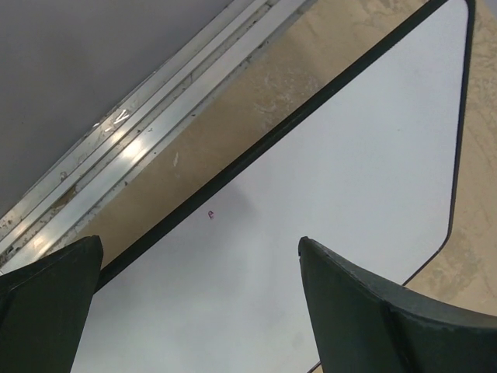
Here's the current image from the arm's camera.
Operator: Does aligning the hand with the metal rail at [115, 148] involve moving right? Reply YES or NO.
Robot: NO.
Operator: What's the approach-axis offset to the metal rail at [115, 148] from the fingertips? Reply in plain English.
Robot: Only counting the approach direction, the metal rail at [115, 148] is forward of the fingertip plane by 18.1 cm.
